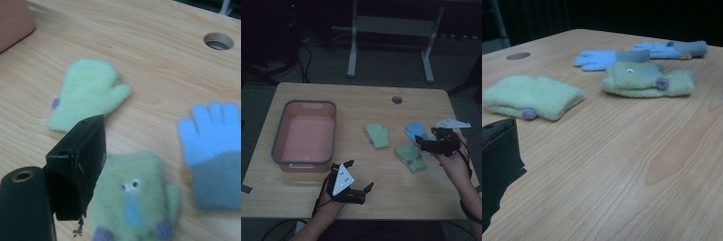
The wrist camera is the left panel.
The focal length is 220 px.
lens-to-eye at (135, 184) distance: 19.1 centimetres
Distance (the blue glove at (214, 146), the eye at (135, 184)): 9.4 centimetres
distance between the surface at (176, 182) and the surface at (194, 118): 8.0 centimetres
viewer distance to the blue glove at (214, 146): 21.9 centimetres
